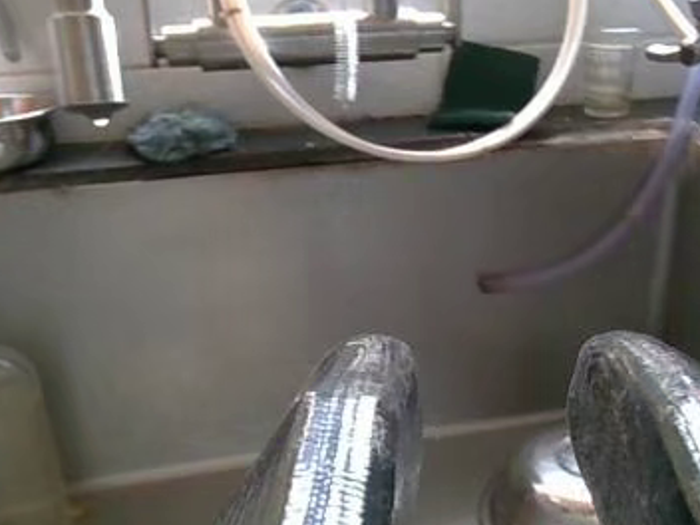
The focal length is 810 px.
From the look of it, the spot at pixel (309, 92) is 51.4 centimetres from the camera.
The z-distance from the camera to the spot at pixel (490, 8) is 54.5 centimetres.
As the crow flies, the spot at pixel (349, 372) to the spot at pixel (104, 440) is 52.7 centimetres.
The distance from the camera to the spot at pixel (42, 293) is 52.6 centimetres.
The distance of the spot at pixel (42, 293) from the spot at pixel (490, 8) is about 35.0 centimetres.
